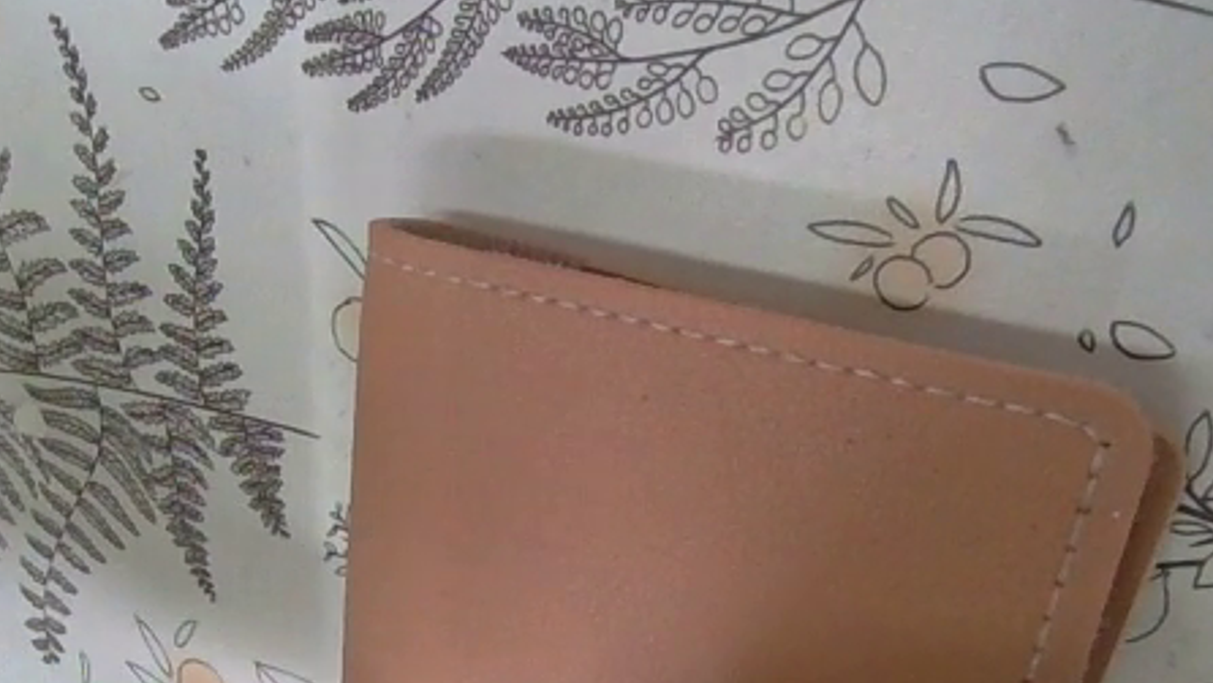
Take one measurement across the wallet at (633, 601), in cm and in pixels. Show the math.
Real size ~ 7.6 cm
Opposite edges: (350, 575), (1114, 647)
Size in the image = sqrt((1114 - 350)**2 + (647 - 575)**2) = 767 px
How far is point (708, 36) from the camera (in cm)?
9.8
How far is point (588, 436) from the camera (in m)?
0.097
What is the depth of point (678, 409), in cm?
9.3
